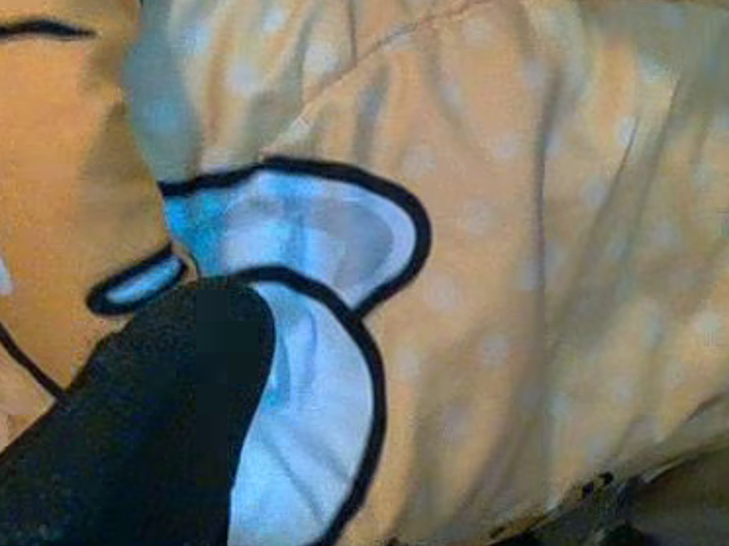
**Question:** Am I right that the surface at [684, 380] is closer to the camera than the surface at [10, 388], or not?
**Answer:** No.

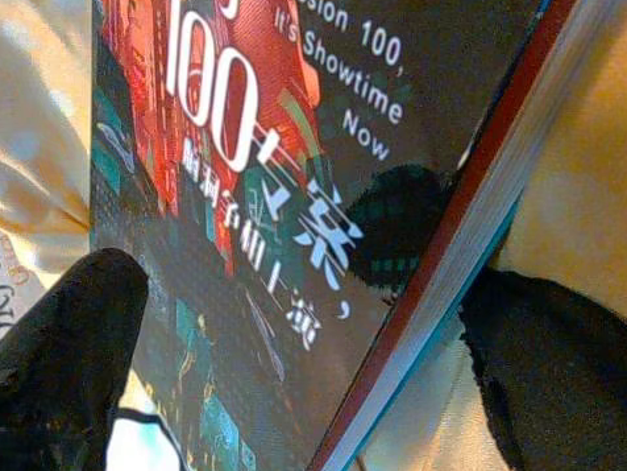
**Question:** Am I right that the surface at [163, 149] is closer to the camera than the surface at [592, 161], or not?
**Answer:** No.

